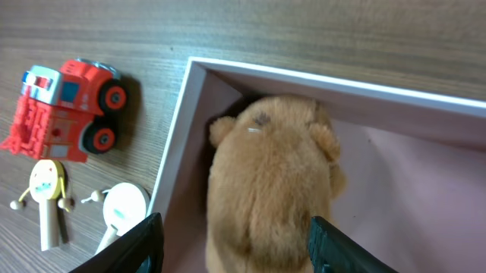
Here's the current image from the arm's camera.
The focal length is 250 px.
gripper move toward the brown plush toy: Right by 0.6 in, then up by 0.3 in, then forward by 0.8 in
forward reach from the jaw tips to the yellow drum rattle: 6.0 in
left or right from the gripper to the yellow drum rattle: Left
